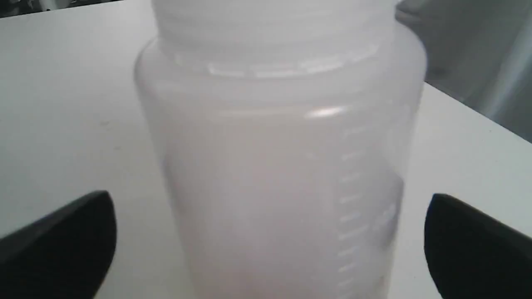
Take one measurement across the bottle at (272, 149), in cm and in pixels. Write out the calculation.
Actual span ≈ 20.8 cm
Edges: (155, 149), (408, 149)
Span in pixels = 408 - 155 = 253 px
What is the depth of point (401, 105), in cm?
36.7
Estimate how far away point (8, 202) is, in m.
0.26
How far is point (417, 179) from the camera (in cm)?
27.3
